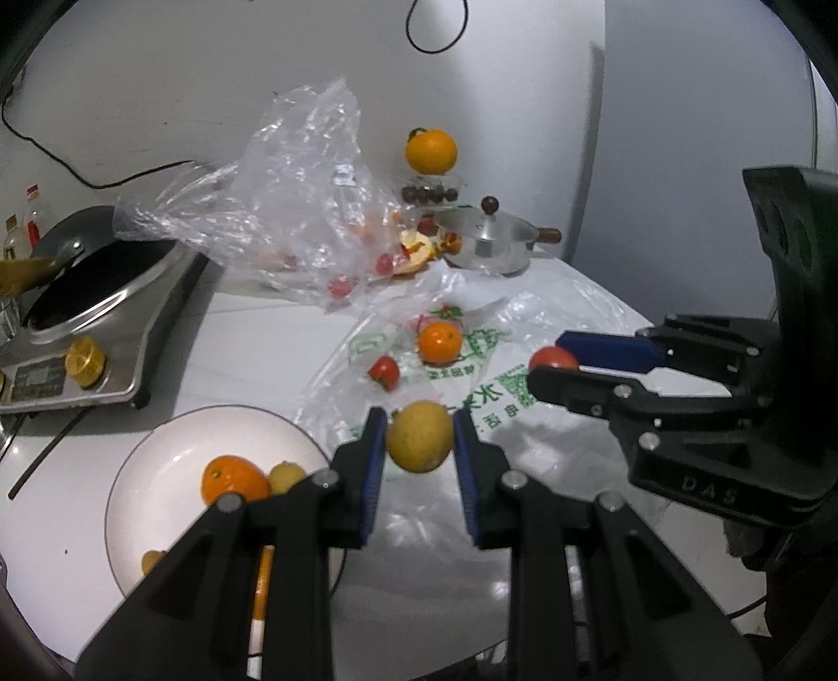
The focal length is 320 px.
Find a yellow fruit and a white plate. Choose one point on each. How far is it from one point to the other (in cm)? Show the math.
Yellow fruit: at (419, 436), depth ≈ 10.5 cm
White plate: at (157, 472), depth ≈ 16.3 cm
Gap in the image plane ≈ 20.2 cm
Depth gap = 16.3 - 10.5 = 5.8 cm
Straight-line distance = √(gap in the image plane² + depth gap²) = √(20.2² + 5.8²) = 21.0 cm
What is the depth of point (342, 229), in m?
0.353
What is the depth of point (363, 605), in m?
0.133
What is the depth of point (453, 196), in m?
0.573
